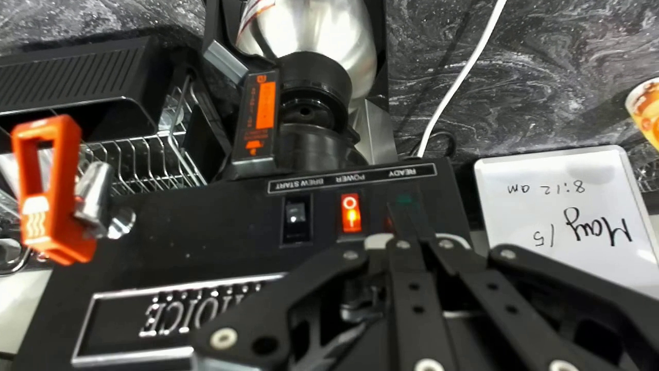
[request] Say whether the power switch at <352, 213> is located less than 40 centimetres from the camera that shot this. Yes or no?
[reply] yes
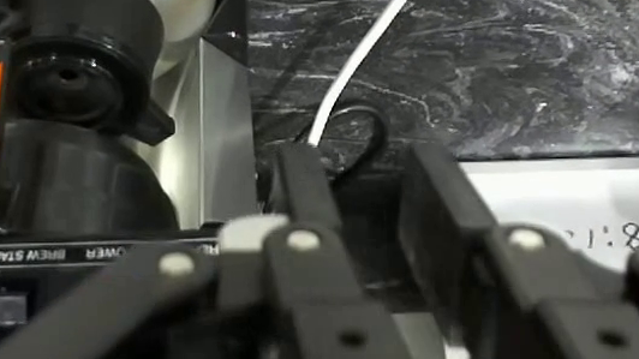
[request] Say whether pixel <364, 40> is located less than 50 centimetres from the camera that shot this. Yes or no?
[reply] no
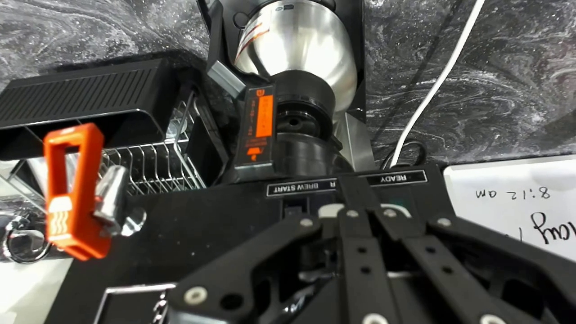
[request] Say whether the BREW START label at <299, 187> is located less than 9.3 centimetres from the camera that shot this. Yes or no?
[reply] no
